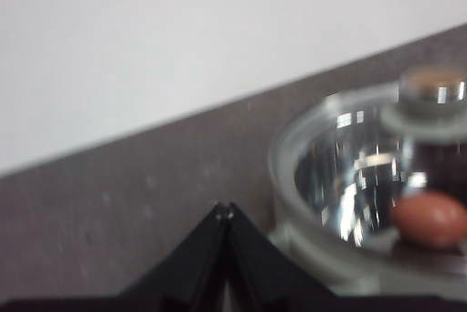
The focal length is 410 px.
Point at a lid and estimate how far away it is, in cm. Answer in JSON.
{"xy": [433, 92], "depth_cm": 26.2}
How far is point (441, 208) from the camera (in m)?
0.32
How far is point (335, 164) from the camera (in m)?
0.38
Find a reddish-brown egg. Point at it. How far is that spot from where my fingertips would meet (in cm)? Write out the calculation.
Where the fingertips would meet: pixel (225, 217), depth ≈ 13.3 cm
Reddish-brown egg: pixel (431, 220), depth ≈ 31.5 cm
Ahead = object depth − fingertip depth = 31.5 − 13.3 = 18.2 cm
Right of the fingertips ≈ 15.6 cm
Down from the fingertips ≈ 3.9 cm
Total distance = √(ahead² + right² + down²) = √(18.2² + 15.6² + 3.9²) = 24.3 cm
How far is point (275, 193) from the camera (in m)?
0.29
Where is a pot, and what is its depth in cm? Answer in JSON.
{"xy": [291, 238], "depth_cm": 27.1}
